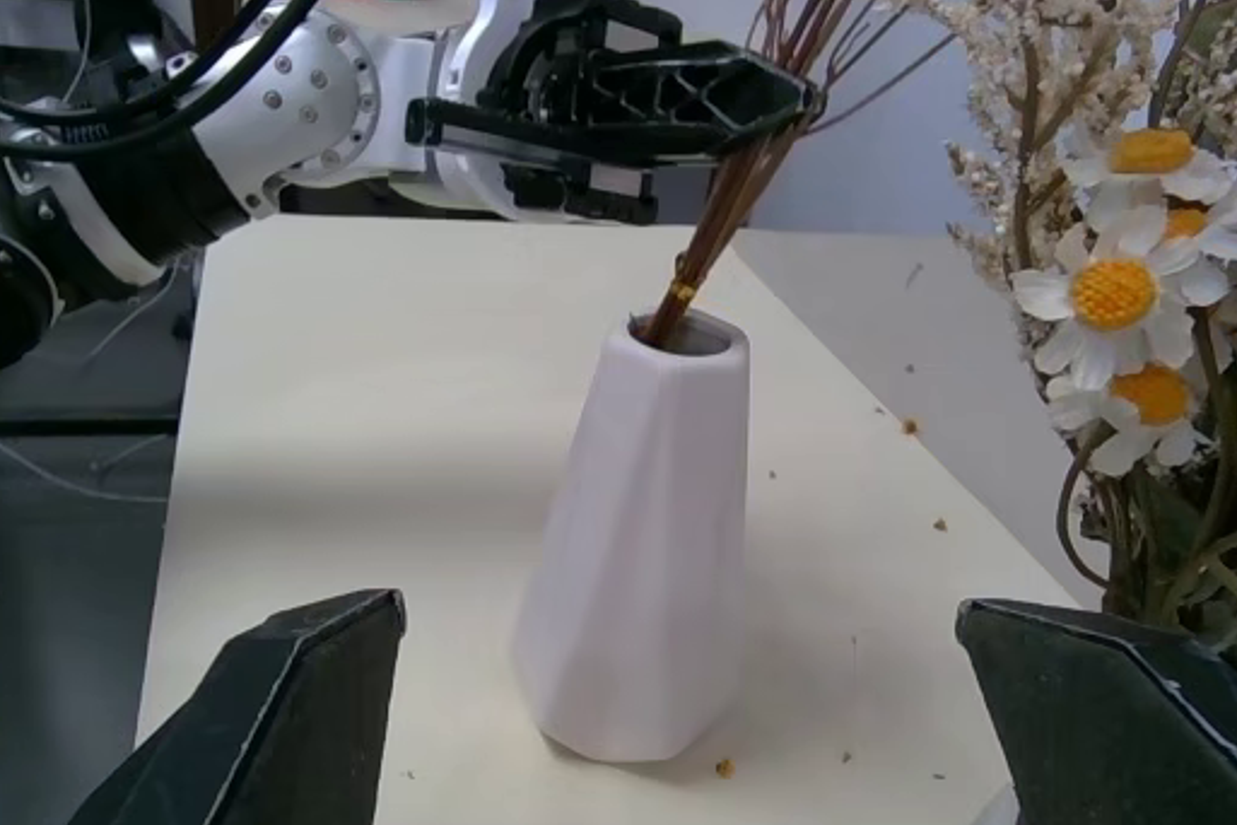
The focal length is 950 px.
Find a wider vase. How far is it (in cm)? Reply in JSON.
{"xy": [628, 638], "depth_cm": 29.6}
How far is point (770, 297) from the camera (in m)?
0.73
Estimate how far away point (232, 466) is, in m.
0.45
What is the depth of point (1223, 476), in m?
0.13
